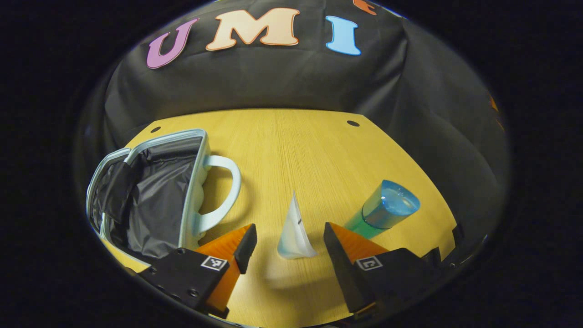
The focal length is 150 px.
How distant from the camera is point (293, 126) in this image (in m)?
0.435

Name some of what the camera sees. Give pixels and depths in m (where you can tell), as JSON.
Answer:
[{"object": "small white tube", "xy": [294, 228]}, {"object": "suitcase", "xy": [150, 191]}, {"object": "bottle", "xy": [385, 212]}, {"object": "bench", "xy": [296, 146], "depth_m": 0.354}]

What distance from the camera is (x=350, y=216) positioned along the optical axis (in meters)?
0.213

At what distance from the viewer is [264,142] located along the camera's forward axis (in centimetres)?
35.6

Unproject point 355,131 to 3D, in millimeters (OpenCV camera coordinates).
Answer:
(224, -140, 459)

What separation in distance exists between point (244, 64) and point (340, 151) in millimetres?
486

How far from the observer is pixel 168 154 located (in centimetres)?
24.8

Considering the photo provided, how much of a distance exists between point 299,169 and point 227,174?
144 millimetres

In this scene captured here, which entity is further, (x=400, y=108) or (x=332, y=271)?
(x=400, y=108)

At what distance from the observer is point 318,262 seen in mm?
153

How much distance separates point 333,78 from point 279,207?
58.9 centimetres

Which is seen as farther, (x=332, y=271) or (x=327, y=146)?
(x=327, y=146)

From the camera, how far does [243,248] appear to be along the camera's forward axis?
0.094 meters

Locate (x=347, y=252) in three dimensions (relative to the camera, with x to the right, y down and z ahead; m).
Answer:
(0.040, 0.068, 0.080)

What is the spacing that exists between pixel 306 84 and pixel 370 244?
23.75 inches

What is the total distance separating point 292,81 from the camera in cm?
48.0

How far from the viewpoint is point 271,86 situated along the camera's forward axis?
0.485 meters
